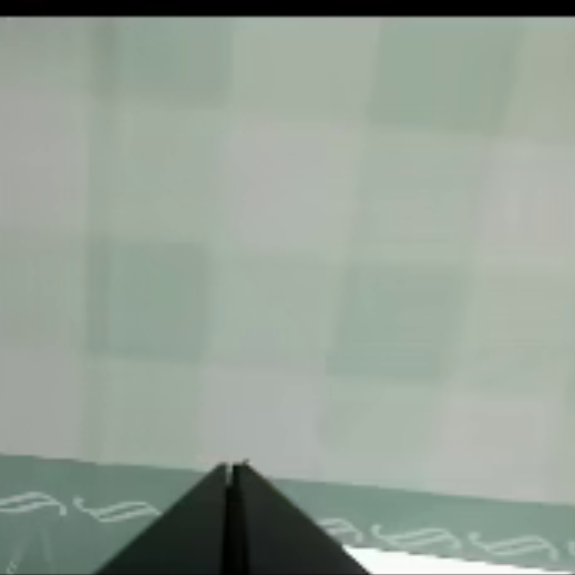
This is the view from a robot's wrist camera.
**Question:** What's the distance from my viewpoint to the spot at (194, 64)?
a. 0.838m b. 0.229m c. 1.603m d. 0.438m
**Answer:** b

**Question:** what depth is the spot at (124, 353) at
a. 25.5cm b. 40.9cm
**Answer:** a

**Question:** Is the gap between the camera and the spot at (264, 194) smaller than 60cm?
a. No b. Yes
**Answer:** b

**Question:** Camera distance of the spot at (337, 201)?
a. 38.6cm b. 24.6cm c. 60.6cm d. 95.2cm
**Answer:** b

